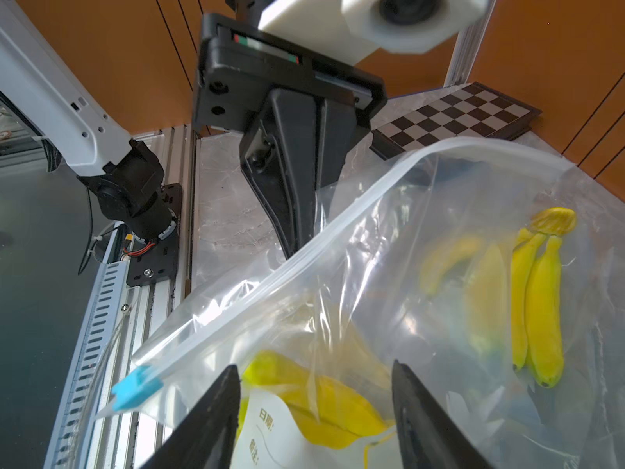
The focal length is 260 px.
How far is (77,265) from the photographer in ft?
1.43

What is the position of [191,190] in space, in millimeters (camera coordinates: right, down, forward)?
(-242, -83, 528)

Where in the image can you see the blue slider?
(136,386)

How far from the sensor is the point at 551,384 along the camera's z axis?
265 millimetres

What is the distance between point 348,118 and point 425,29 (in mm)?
50

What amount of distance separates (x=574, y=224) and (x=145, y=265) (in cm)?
57.3

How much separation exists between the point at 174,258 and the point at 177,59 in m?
0.41

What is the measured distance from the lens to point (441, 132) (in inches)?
20.06

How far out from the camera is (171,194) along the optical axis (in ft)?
1.67

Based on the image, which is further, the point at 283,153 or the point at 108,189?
the point at 108,189

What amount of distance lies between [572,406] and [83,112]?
2.033ft

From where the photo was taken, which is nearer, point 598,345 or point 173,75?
point 598,345

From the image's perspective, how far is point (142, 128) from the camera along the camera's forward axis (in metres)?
0.64

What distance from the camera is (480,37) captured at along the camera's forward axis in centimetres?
64.7

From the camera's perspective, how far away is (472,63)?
690 mm

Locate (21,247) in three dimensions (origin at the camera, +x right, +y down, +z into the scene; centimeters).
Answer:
(-50.9, 2.1, 46.8)

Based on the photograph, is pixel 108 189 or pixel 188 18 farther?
pixel 188 18

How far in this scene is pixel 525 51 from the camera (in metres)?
0.55

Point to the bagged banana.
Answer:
[315, 390]
